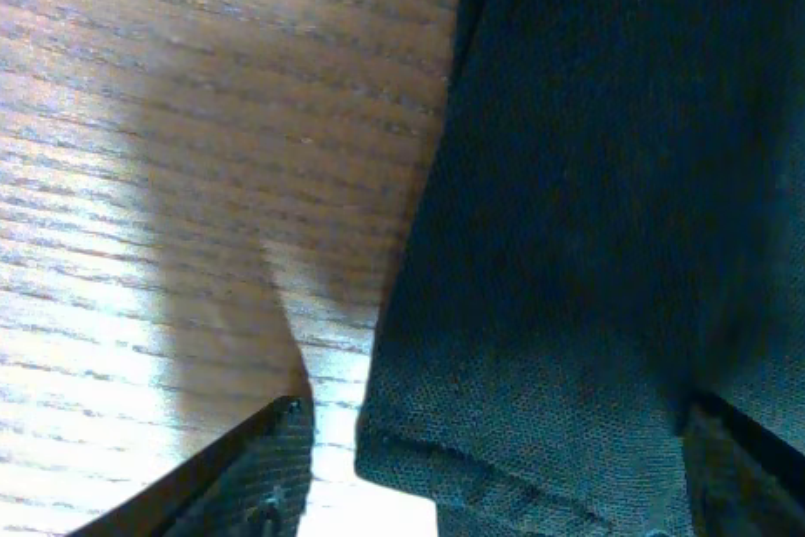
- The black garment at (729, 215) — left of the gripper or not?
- no
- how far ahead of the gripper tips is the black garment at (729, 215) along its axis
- 13 millimeters
